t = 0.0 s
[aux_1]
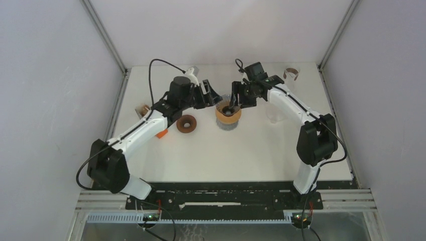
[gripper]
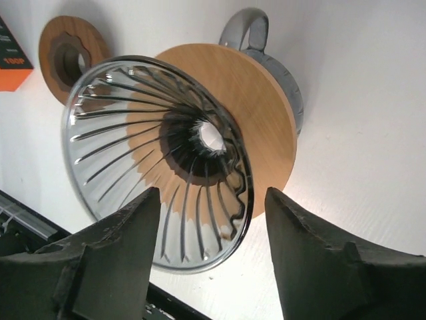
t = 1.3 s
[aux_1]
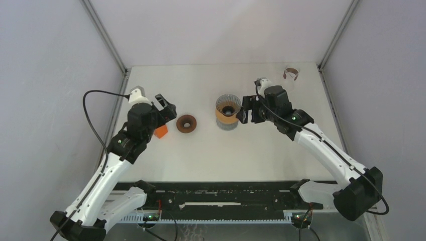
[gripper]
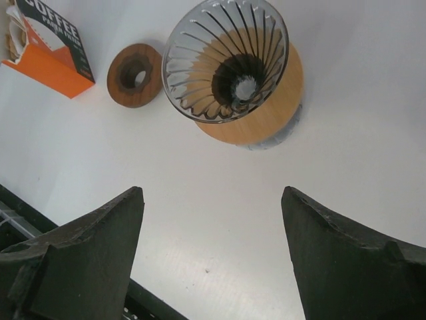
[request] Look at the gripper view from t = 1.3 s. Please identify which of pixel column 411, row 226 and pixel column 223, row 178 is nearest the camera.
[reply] pixel column 411, row 226
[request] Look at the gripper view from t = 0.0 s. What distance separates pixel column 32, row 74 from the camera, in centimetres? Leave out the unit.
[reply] 38.3
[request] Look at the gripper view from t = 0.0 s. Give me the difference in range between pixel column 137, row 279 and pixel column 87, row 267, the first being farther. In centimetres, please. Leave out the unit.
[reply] 3.9
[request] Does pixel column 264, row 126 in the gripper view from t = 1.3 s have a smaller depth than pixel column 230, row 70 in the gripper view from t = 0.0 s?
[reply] No.
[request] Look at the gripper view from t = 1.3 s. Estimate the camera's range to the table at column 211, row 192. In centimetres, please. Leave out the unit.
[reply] 39.1
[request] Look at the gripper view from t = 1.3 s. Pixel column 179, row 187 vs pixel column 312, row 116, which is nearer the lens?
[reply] pixel column 312, row 116
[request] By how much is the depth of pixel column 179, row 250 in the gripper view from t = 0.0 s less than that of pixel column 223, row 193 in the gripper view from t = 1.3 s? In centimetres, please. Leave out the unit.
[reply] 22.6
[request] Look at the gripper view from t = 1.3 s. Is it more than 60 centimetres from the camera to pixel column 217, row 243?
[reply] No.
